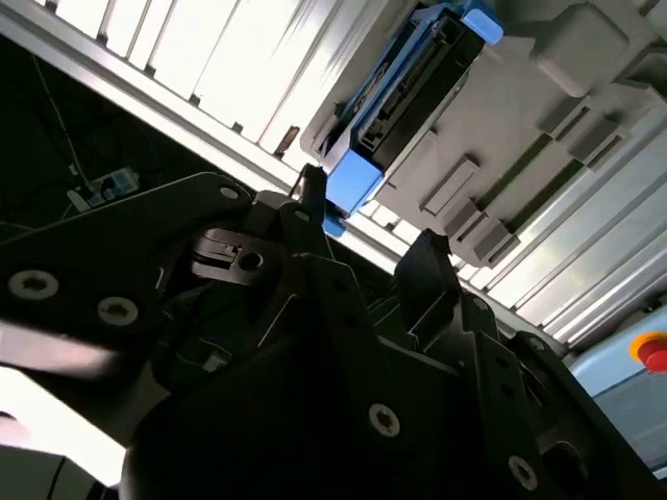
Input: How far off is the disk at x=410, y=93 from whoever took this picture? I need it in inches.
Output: 7.0 in
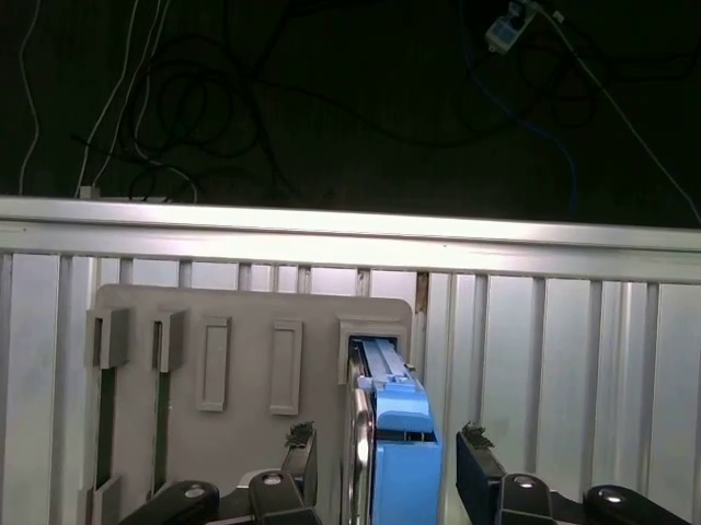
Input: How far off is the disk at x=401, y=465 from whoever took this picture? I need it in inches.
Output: 5.2 in
